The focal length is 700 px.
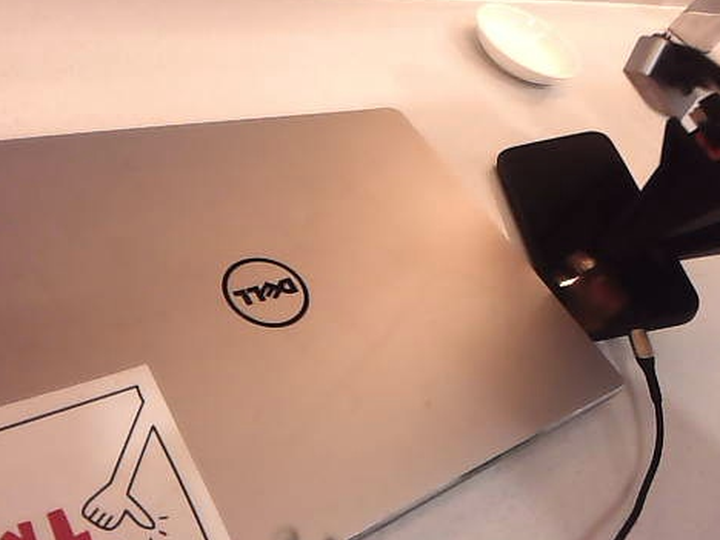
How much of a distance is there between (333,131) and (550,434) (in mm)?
211

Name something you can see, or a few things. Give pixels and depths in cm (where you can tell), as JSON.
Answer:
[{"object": "charging cable", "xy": [654, 456]}, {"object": "small white dish", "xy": [525, 42], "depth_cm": 63.8}, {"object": "phone", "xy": [571, 200], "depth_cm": 48.2}]

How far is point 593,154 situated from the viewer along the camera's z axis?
532 millimetres

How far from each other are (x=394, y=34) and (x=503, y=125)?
0.12m

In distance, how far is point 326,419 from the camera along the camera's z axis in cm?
28.5

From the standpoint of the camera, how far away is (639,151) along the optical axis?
59.4 centimetres

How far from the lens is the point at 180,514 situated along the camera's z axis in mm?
240

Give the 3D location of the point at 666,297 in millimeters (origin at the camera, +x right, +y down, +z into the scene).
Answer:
(186, 17, 420)

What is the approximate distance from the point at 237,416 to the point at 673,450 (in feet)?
0.80

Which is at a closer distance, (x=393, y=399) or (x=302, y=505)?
(x=302, y=505)

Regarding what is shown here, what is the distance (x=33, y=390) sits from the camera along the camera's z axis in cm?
25.1

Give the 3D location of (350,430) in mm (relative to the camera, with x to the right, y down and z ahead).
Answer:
(-4, 66, 285)

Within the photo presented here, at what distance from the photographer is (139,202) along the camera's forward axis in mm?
326

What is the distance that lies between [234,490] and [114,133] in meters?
0.19

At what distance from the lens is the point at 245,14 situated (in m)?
0.51

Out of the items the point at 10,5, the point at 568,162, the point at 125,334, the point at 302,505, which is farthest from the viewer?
the point at 568,162

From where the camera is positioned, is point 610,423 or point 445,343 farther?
point 610,423

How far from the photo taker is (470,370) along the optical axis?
331 millimetres
